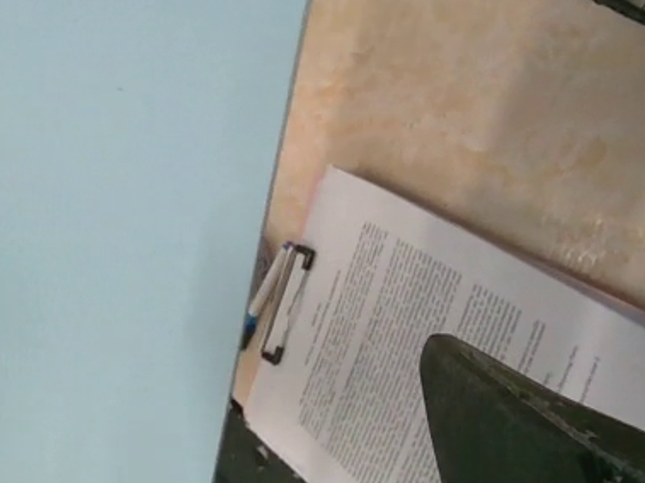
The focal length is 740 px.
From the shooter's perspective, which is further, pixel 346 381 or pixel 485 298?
pixel 346 381

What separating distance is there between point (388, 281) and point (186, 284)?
32.4 centimetres

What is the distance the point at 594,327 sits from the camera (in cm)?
37.9

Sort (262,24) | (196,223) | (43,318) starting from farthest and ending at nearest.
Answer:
1. (43,318)
2. (196,223)
3. (262,24)

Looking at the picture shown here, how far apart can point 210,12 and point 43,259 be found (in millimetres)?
124

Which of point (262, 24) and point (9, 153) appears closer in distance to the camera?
point (262, 24)

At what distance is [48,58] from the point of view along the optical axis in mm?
242

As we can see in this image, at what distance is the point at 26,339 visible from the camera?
10.53 inches

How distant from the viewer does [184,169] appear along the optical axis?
7.17 inches

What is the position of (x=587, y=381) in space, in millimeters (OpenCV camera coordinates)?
(128, 69, 381)

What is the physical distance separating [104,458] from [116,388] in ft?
0.086

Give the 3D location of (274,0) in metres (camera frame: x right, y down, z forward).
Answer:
(-0.011, -0.051, 0.156)

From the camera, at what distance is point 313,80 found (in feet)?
2.033

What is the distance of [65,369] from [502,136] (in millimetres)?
319

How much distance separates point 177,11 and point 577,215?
30.1cm

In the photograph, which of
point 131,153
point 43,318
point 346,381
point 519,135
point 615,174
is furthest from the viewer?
point 346,381

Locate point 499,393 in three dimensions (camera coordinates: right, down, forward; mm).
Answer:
(26, 23, 114)

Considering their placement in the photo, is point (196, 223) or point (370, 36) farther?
point (370, 36)

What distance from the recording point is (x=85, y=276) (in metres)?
0.226

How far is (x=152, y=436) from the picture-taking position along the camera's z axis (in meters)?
0.200

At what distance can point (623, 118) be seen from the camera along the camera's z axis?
0.413 metres

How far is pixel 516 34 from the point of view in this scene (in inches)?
18.64

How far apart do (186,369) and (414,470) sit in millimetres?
315
